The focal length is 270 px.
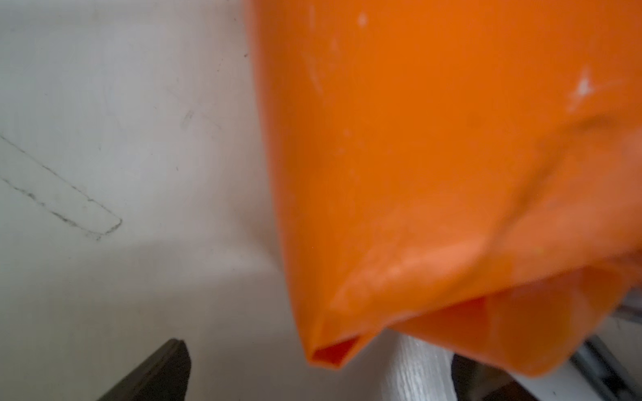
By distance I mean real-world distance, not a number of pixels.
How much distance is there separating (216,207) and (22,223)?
0.07 m

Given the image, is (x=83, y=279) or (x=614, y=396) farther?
(x=614, y=396)

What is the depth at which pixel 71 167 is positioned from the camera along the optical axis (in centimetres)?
11.0

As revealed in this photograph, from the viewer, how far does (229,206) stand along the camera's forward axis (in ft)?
0.38

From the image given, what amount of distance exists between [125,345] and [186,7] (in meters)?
0.14

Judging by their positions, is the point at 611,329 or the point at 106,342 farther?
the point at 611,329

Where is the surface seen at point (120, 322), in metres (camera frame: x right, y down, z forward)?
(-0.076, 0.043, 0.103)

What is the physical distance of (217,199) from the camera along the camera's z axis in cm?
11.5

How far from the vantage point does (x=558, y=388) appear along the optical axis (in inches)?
4.79

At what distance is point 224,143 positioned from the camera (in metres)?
0.12

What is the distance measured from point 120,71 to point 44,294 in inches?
3.50

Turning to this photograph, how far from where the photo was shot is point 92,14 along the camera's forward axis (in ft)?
0.40

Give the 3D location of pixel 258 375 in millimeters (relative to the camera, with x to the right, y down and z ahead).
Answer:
(-24, 64, 106)

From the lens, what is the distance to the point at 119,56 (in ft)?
0.39

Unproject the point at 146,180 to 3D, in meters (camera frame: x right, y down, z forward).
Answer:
(-0.072, -0.007, 0.112)

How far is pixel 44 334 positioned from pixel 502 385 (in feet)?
0.50

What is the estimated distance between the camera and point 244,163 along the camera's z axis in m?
0.12

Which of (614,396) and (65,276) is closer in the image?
(65,276)

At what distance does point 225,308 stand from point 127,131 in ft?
0.26

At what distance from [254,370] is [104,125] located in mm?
112

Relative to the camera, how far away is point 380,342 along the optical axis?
0.12 m
